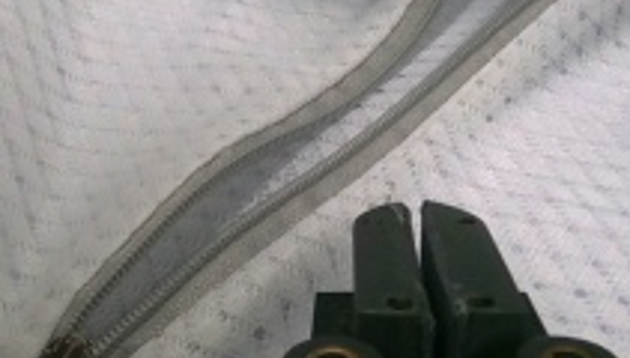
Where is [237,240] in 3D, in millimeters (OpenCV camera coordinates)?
(-12, 10, 101)

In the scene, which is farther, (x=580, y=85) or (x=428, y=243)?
(x=580, y=85)

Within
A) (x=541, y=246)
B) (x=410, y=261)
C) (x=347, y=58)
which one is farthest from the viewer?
(x=347, y=58)

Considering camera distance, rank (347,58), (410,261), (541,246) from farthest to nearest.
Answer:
(347,58), (541,246), (410,261)

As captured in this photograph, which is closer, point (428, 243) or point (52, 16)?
point (428, 243)

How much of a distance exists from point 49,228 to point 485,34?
10.3 centimetres

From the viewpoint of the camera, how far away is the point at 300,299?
0.098 metres

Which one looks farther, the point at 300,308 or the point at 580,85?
the point at 580,85

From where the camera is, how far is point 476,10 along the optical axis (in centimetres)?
15.7

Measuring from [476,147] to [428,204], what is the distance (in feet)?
0.107

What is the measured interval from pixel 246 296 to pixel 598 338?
5.8cm

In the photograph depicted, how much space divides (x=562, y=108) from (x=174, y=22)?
0.090 meters

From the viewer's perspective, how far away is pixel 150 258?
0.356ft

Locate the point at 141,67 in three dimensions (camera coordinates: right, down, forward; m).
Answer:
(-0.038, -0.024, 0.145)

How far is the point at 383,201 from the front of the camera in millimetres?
112

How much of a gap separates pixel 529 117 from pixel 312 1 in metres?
0.059

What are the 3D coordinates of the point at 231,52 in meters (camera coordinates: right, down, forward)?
(-0.018, -0.028, 0.147)

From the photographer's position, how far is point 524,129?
14.0 cm

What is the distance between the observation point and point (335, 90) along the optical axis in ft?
0.448

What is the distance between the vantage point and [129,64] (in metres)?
0.146

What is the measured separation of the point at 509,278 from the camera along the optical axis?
0.079 metres

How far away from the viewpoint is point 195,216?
12.0 centimetres

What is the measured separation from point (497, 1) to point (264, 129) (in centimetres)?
7.1
